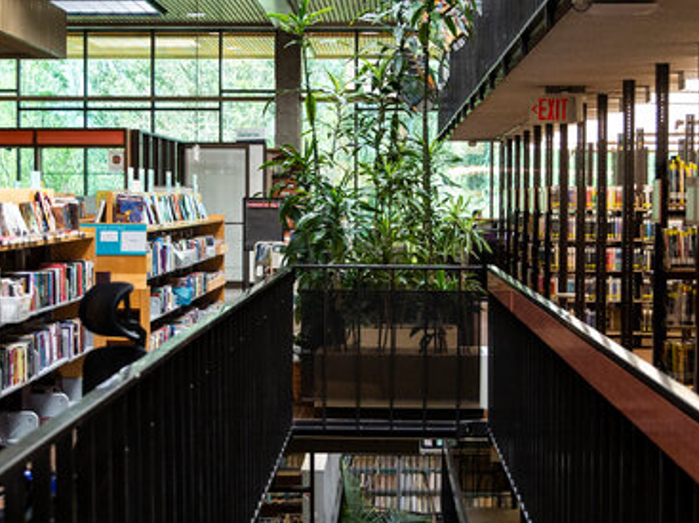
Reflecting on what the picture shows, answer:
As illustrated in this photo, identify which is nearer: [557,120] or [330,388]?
[330,388]

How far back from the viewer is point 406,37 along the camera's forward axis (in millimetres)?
10188

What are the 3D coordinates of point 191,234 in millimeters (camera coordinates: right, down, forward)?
(-1766, -297, 15154)

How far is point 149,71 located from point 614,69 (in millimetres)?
11590

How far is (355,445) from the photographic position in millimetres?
8850

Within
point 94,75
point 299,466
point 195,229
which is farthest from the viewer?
point 94,75

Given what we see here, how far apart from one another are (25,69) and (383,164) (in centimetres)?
1185

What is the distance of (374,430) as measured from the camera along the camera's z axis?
8.74 m

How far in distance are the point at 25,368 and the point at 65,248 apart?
77.5 inches

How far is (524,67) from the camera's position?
32.5ft

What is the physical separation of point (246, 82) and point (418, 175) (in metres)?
10.9

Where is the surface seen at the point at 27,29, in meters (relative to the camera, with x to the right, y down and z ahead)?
(-3.40, -2.46, 14.39)

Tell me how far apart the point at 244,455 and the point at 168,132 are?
15.4 m

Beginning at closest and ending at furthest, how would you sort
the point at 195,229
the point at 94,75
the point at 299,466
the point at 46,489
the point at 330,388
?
the point at 46,489
the point at 330,388
the point at 299,466
the point at 195,229
the point at 94,75

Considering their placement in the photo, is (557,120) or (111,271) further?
(557,120)

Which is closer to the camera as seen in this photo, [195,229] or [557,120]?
[557,120]

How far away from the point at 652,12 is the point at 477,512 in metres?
4.55

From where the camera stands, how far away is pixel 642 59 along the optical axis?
9426 mm

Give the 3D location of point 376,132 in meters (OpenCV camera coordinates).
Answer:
(0.20, -0.98, 10.22)

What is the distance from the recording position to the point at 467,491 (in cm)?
1199

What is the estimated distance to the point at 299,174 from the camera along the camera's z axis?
33.2 ft

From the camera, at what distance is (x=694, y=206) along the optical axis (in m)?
7.51

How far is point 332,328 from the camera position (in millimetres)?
8861
